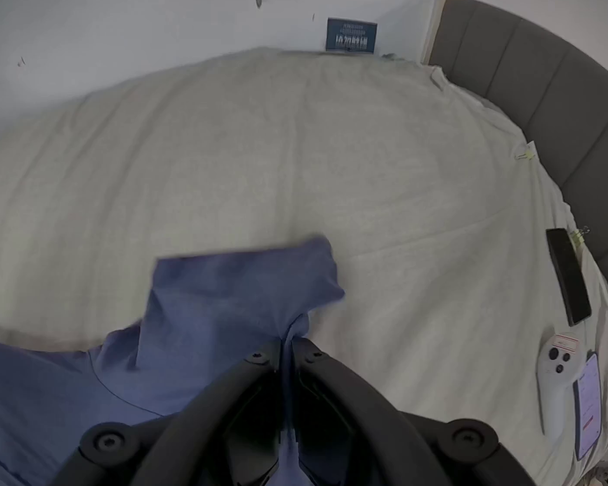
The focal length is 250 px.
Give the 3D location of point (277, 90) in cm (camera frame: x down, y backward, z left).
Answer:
(-30.0, -42.4, 5.0)

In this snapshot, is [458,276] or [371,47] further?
[371,47]

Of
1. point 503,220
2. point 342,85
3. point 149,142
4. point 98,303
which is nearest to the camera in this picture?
point 98,303

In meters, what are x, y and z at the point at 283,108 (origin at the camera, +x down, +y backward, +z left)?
(-0.231, -0.382, 0.034)

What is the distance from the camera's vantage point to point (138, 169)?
0.967 ft

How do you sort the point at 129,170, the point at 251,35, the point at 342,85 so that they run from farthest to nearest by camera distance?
the point at 251,35, the point at 342,85, the point at 129,170

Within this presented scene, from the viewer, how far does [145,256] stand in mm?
229

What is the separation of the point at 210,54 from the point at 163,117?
462 millimetres

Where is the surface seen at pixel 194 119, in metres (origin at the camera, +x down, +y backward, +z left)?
(-0.212, -0.363, 0.186)

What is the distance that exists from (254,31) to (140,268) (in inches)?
31.07

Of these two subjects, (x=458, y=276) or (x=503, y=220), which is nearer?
(x=458, y=276)

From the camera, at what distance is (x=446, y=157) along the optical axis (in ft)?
1.070

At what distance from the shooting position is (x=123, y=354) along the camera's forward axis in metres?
0.169

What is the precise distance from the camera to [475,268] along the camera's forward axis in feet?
0.773

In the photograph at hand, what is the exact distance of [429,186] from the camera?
0.293 m

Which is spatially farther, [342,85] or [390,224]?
[342,85]

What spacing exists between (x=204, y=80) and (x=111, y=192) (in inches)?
14.58

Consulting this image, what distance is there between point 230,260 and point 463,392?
0.843ft

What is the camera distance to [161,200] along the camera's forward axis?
26.7 centimetres

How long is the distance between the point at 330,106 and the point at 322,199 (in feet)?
0.728

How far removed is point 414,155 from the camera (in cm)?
32.5

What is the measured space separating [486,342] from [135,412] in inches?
13.21

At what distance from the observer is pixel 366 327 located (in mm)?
207
